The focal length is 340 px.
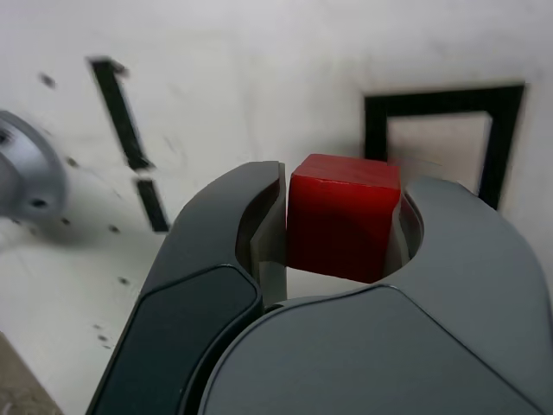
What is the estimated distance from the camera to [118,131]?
26.4 cm

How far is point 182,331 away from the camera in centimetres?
6.4

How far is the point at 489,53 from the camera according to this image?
19.1 centimetres

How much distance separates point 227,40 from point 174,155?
9.6 cm

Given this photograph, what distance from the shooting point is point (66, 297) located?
1.266ft

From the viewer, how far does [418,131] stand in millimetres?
221

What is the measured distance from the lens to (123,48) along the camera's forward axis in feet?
0.754

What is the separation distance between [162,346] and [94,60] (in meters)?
0.243

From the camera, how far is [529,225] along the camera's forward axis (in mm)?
238

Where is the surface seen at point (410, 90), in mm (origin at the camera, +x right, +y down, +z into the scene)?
(85, -73, 209)

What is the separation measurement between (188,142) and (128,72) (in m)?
0.063

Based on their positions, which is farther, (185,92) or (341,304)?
(185,92)

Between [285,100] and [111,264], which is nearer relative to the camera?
[285,100]

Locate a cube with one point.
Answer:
(345, 217)

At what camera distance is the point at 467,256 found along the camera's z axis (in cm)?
7.1

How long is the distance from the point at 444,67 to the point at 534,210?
12.2 cm

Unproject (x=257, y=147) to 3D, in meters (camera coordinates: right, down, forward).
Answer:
(-0.012, -0.044, 0.248)
